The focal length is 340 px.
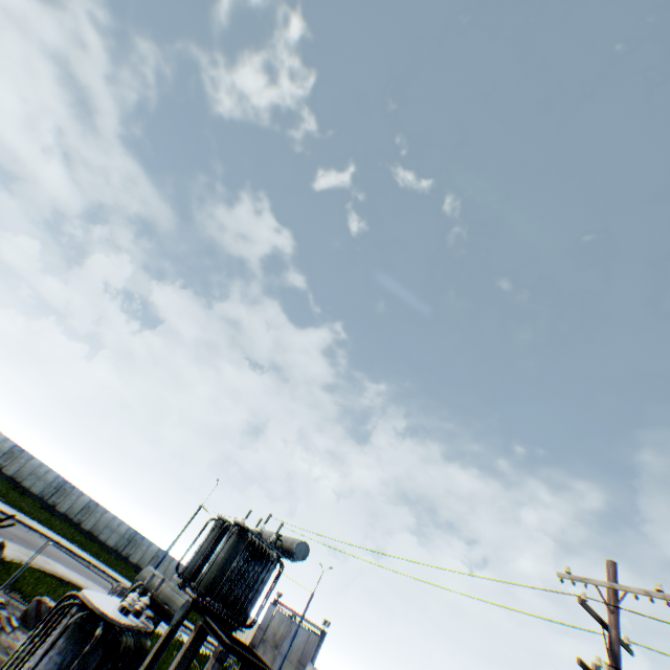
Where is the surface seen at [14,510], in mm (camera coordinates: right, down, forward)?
(-27627, 15098, 28844)

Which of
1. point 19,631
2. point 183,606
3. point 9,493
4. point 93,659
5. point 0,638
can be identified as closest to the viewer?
point 93,659

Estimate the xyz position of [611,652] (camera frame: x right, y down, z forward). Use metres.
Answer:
(5.98, 6.87, 7.24)

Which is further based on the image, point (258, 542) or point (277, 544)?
point (277, 544)

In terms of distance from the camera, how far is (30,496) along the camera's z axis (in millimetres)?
39875

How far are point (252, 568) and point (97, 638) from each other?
22.1ft

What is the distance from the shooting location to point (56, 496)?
41125mm

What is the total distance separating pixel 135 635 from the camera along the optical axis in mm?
8422

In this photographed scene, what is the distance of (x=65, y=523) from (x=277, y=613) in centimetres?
2627

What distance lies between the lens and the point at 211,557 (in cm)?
1375

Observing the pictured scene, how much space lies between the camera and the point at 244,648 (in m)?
11.7

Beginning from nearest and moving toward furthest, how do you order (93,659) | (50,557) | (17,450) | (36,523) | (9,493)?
(93,659), (50,557), (36,523), (9,493), (17,450)

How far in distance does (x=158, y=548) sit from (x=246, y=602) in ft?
137

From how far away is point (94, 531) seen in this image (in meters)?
42.1

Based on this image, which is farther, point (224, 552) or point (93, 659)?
point (224, 552)

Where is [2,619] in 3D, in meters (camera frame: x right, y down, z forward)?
(-12.19, 10.43, 12.29)

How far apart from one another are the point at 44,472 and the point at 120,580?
1903 centimetres

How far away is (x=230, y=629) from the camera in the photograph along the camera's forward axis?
527 inches

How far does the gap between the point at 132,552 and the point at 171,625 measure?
44300 millimetres

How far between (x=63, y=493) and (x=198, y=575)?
39603mm

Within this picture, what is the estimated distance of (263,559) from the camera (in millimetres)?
13742

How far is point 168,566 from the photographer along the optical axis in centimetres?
4503

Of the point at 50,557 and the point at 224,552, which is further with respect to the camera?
the point at 50,557
